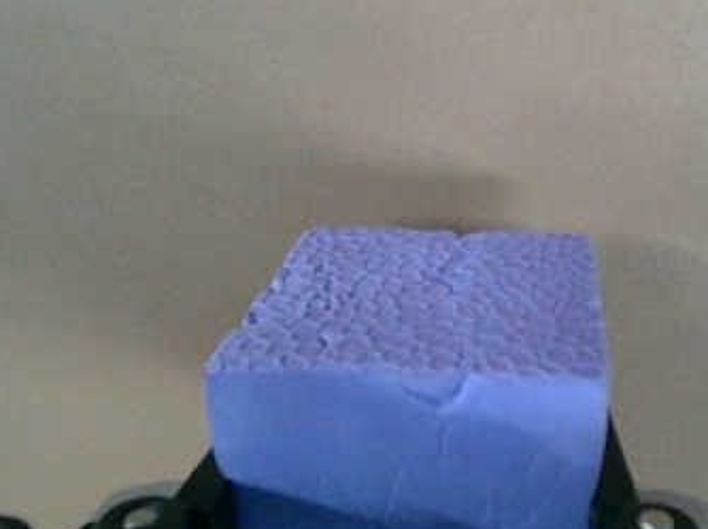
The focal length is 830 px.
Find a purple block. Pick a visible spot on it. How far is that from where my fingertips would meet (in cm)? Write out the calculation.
Where the fingertips would meet: at (424, 469), depth ≈ 16.4 cm
Purple block: at (407, 398), depth ≈ 11.7 cm
Ahead = object depth − fingertip depth = 11.7 − 16.4 = -4.7 cm
Right of the fingertips ≈ 0.0 cm
Down from the fingertips ≈ -2.8 cm
Straight-line distance = √(ahead² + right² + down²) = √((-4.7)² + 0.0² + (-2.8)²) = 5.5 cm
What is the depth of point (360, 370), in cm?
11.7
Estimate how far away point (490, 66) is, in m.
0.20
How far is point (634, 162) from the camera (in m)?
0.20
